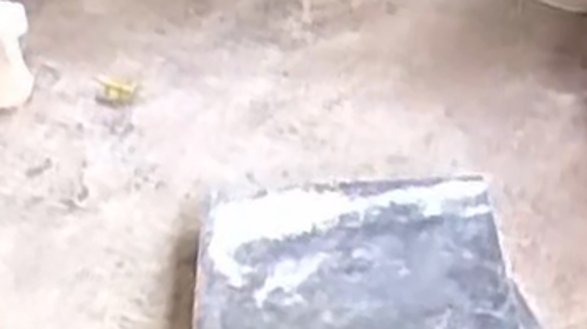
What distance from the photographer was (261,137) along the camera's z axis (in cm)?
116.8

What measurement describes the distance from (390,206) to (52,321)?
286mm

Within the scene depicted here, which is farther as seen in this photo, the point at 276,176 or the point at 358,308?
the point at 276,176

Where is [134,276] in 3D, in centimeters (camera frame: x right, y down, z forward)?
(-13.0, 9.2, 105.1)

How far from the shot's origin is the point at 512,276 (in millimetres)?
1010

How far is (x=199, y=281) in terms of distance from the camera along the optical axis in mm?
999

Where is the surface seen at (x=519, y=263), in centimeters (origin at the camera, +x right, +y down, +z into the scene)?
(18.6, 8.2, 103.2)

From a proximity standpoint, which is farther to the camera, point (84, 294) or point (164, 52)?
point (164, 52)

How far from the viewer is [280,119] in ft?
3.927

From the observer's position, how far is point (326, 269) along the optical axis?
997mm

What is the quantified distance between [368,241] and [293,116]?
0.220 meters

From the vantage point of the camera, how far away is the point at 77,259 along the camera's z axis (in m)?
1.073

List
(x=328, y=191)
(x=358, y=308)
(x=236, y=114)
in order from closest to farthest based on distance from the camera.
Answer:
(x=358, y=308) → (x=328, y=191) → (x=236, y=114)

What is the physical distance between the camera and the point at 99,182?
3.762ft

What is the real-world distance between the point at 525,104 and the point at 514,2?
182mm

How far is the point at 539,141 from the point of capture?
1140mm

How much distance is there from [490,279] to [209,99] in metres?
0.373

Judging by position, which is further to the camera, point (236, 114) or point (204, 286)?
point (236, 114)

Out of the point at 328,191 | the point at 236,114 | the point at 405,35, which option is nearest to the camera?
the point at 328,191

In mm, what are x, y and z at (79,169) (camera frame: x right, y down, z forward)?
(-193, 4, 1161)

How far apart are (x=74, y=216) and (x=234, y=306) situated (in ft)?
0.720

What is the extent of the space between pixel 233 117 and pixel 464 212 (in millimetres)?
261

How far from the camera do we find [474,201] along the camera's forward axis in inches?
41.91
